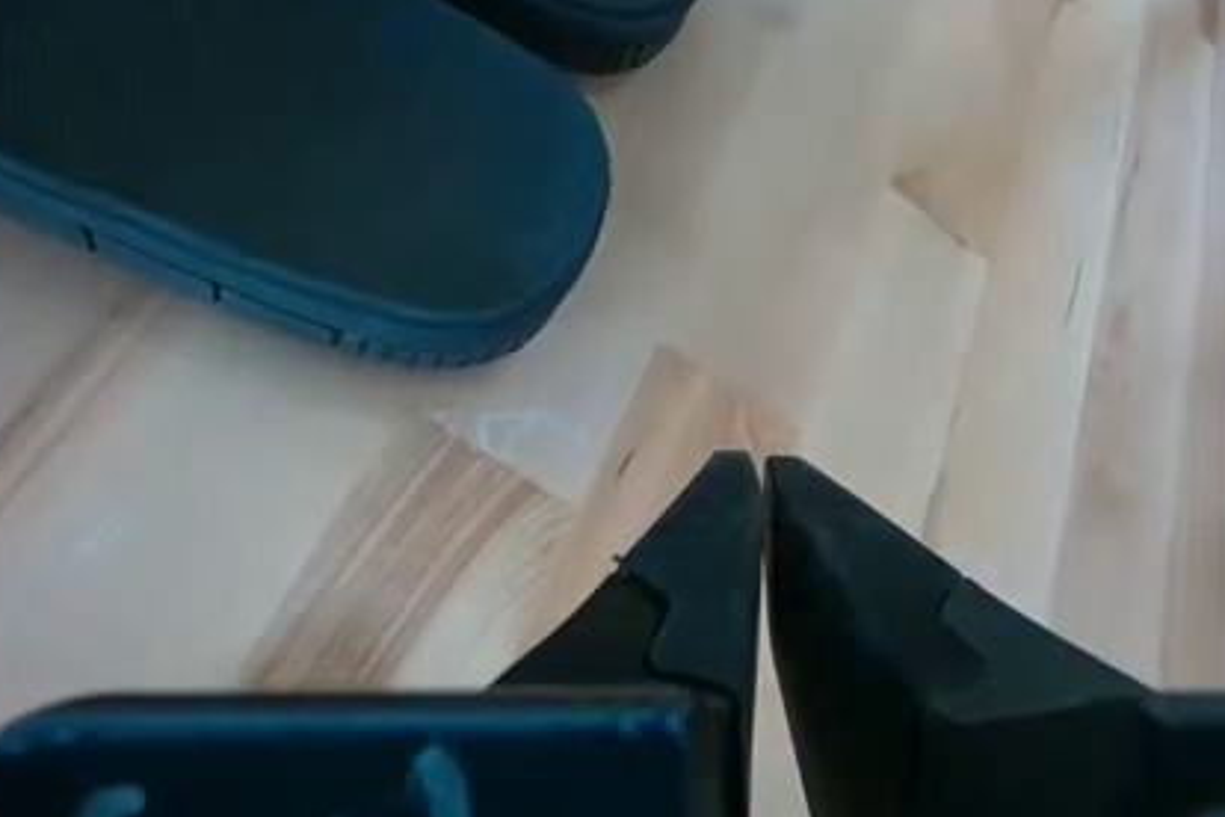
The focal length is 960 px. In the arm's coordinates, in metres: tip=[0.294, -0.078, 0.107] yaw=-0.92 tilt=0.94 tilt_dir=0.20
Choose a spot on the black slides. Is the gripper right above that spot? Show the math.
Black slides: pixel (193, 111)
Where the gripper would land: (439, 631)
Offset right in the picture ≈ -0.068 m
Offset up in the picture ≈ 0.087 m
Picture right, in the arm's axes = (cos(yaw), sin(yaw)) = (cos(-0.92), sin(-0.92)) = (0.606, -0.796)
Picture up, in the arm's axes = (-sin(yaw), cos(yaw)) = (0.796, 0.606)
Move = offset right * picture right + offset up * picture up = -0.068 * (0.606, -0.796) + 0.087 * (0.796, 0.606) = (0.028, 0.107) m
New position = tip + move = (0.294, -0.078) + (0.028, 0.107) = (0.322, 0.029) m
Distance to move = sqrt(0.028^2 + 0.107^2) = 0.111 m
Lined up (within 0.02 m)? 0.111 >= 0.02, so no
